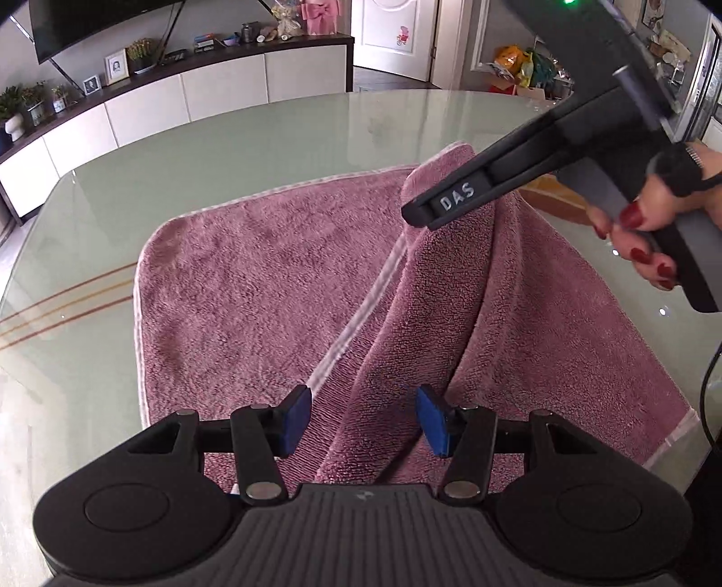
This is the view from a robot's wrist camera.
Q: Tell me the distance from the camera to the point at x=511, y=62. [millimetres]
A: 1599
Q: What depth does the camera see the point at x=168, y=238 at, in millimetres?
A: 259
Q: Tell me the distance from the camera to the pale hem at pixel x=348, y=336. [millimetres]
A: 205
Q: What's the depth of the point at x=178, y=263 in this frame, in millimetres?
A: 243
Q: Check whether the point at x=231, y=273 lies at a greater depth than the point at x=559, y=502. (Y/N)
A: Y
